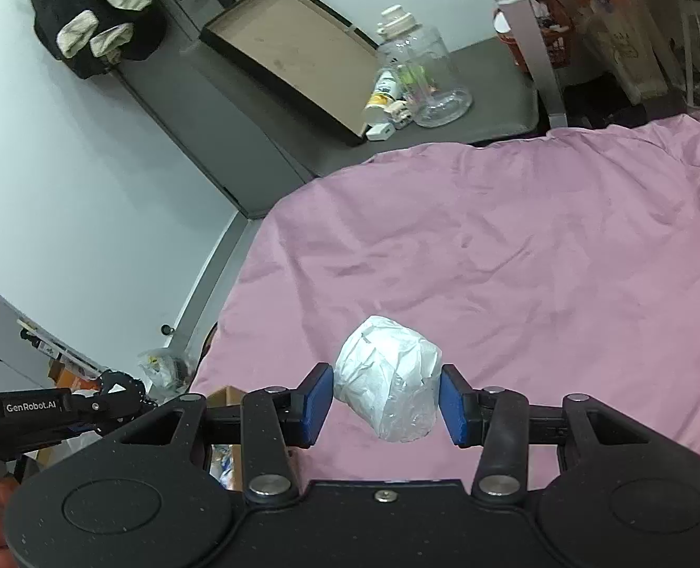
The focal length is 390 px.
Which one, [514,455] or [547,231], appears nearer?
[514,455]

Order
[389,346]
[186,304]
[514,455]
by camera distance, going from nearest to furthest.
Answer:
[514,455], [389,346], [186,304]

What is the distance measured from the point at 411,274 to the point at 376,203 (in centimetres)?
14.7

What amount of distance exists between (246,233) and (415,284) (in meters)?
1.44

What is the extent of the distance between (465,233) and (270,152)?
1.15 m

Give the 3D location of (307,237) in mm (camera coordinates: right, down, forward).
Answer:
(-65, -71, 589)

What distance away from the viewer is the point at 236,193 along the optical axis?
1696 mm

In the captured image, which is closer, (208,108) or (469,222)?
(469,222)

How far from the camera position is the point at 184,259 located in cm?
154.7

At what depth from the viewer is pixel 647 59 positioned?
49.7 cm

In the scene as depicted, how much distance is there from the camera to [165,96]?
1.27 metres

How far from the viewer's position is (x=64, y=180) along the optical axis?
1099 mm

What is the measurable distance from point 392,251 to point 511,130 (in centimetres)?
28.0

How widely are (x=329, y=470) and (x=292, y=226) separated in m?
0.39

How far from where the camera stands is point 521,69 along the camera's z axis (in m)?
0.61

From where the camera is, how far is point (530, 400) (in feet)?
0.96

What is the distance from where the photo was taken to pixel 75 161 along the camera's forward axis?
1129 mm

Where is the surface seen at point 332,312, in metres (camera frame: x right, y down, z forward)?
(-0.021, 0.034, 0.484)

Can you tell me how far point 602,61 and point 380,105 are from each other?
485 millimetres

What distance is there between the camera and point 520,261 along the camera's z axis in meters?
0.37

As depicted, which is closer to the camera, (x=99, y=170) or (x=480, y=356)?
(x=480, y=356)

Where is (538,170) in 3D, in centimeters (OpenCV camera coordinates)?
(22.4, -13.7, 41.7)

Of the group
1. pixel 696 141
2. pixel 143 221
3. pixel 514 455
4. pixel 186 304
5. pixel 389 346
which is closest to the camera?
pixel 514 455
